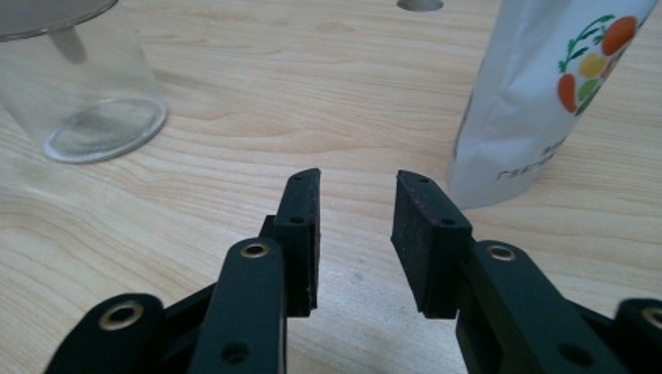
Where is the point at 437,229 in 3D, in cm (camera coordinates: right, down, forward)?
(2.2, 0.9, 7.1)

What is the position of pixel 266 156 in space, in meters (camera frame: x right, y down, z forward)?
(-0.038, -0.018, 0.199)

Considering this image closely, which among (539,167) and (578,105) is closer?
(578,105)

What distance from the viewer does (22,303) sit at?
0.464 feet

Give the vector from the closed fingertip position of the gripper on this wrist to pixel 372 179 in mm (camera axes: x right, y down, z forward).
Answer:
(14, -10, 69)

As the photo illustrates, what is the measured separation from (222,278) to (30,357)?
122 millimetres

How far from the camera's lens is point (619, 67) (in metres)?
0.252

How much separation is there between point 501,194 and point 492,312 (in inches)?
4.65

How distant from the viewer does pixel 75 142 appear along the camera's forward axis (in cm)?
18.9

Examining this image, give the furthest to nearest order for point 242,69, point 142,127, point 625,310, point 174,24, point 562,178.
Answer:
point 174,24, point 242,69, point 142,127, point 562,178, point 625,310

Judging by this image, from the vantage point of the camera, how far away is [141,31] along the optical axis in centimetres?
34.5

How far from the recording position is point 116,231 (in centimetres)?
16.6

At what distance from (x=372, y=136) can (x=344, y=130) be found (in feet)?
0.060

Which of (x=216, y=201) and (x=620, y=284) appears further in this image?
(x=216, y=201)

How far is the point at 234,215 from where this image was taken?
0.554ft

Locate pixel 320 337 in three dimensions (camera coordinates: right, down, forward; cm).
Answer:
(-0.4, 5.6, 12.6)

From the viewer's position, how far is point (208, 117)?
0.230 meters

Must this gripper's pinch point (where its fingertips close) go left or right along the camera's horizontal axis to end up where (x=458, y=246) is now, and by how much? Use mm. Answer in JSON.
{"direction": "right", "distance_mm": 18}

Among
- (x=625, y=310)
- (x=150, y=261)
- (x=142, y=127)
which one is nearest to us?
(x=625, y=310)

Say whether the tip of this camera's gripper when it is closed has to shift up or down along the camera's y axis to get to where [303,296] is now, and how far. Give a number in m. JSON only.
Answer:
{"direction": "down", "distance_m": 0.019}

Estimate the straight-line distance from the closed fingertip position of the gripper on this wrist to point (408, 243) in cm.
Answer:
2.8

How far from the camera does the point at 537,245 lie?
149mm

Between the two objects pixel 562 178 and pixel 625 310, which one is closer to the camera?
pixel 625 310

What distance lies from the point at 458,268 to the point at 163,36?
1.195ft

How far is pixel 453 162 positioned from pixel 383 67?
139 mm

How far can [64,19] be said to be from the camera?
0.508 ft

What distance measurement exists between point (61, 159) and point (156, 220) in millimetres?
87
